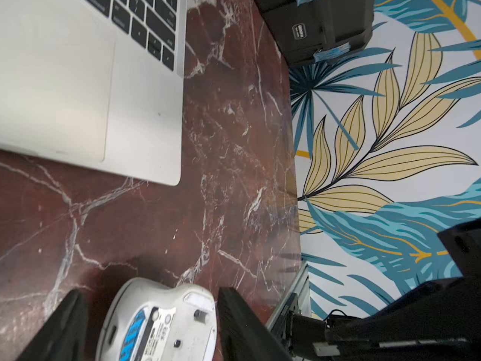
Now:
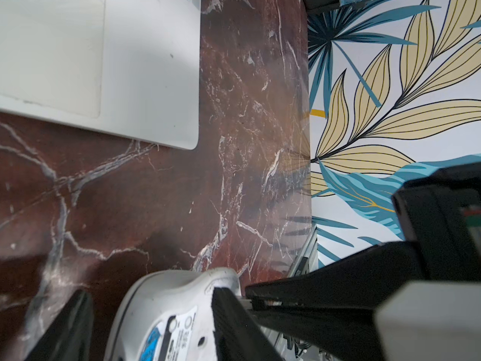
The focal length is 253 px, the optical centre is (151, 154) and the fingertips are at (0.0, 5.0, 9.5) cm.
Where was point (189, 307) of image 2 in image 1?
[169, 306]
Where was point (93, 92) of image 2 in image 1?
[100, 143]
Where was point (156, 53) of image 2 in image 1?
[147, 113]
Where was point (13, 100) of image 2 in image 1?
[49, 151]
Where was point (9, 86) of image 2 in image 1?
[46, 141]
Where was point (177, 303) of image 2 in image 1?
[161, 298]
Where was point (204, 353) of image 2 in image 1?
[179, 355]
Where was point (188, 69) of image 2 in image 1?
[172, 123]
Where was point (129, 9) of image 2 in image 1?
[127, 85]
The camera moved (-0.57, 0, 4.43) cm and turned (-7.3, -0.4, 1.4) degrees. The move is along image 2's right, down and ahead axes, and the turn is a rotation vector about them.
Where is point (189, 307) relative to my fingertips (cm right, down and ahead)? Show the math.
Same point in image 1: (169, 306)
Lens distortion: small
Without the rotation = (169, 306) rotated by (7.3, 0.4, -1.4) degrees = (173, 265)
Parallax in y = 265 - 307 = -42 px
Pixels from centre = 265 - 154 = 111 px
Depth = (focal length * move down - pixels from centre * move ahead) / parallax = (253 * 0 - 111 * 4.43) / (-42) = (0 - 491.73) / (-42) = -491.73 / (-42) = 11.7 cm
Right of the camera ~ 1.7 cm
Down from the camera ~ 6.6 cm
From the fingertips = (right, down, depth) - fingertips = (1.7, 6.6, 11.7) - (0.0, 5.0, 9.5) = (1.7, 1.6, 2.2) cm
Between the fingers? no
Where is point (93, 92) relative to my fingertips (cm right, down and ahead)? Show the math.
Same point in image 1: (100, 143)
Lens distortion: small, but non-square pixels can throw off triangulation
Depth by eye ~ 11.0 cm
Right of the camera ~ -2.5 cm
Down from the camera ~ -2.5 cm
From the fingertips = (right, down, depth) - fingertips = (-2.5, -2.5, 11.0) - (0.0, 5.0, 9.5) = (-2.5, -7.5, 1.5) cm
Between the fingers? no
